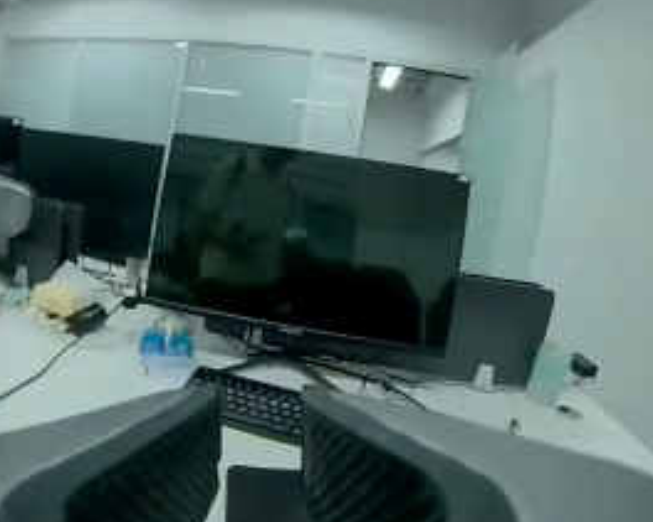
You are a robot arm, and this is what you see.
Operator: Is distance camera to the point at column 483, row 204 smaller than 400 centimetres? Answer yes or no.
Robot: yes
Operator: Work out how far the point at column 275, row 119 is from the camera's viewpoint. (Unit: cm) Roughly is fine. Spell it out.
Robot: two hundred ninety-three centimetres
Operator: How far is the point at column 6, row 127 located from the point at column 275, row 119 in cm? Roughly is fine. Spell it out.
Robot: two hundred forty-eight centimetres
Operator: Calculate the distance from the point at column 1, row 82 to the point at column 58, row 238. (Unit: cm) Roughly is fine. Spell it out.
Robot: three hundred seventy-six centimetres
Operator: From the camera's point of view, is the point at column 382, row 189 more than 30 centimetres away? Answer yes or no.
Robot: yes
Operator: the point at column 1, row 82 further than 500 centimetres from cam
Answer yes or no.
Robot: no
Operator: Hey, which is nearer the camera, the point at column 58, row 238 or the point at column 500, row 63?
Robot: the point at column 58, row 238
Operator: Give me the depth of the point at column 6, row 127. (Unit: cm) Roughly is fine. Spell it out.
Robot: sixty-three centimetres
